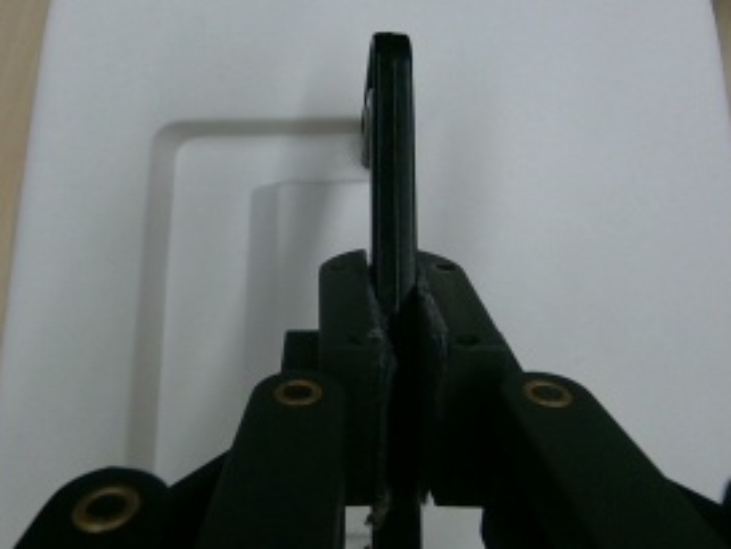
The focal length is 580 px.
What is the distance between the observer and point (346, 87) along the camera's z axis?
13.3 cm

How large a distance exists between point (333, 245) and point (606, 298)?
0.187 ft

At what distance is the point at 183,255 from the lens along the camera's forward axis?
5.13 inches

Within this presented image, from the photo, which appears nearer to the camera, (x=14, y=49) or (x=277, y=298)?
(x=277, y=298)

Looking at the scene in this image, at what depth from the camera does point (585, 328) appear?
11.9 centimetres

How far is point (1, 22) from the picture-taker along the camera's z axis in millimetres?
371

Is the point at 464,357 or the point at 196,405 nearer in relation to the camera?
the point at 464,357

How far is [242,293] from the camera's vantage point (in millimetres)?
126

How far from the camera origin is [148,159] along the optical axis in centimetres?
12.9

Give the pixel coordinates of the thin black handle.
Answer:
[392,151]

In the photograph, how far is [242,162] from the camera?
0.13 m

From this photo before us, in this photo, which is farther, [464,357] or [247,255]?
[247,255]

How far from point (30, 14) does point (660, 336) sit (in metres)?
0.42

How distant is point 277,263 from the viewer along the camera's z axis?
0.13m

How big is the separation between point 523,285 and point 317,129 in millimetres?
57

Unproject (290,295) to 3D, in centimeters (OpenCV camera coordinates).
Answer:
(-1.6, 0.5, 12.5)

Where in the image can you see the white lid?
(571, 207)

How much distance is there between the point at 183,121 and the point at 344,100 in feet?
0.12

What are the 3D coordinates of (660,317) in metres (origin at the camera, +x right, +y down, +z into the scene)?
(0.058, 0.008, 0.119)
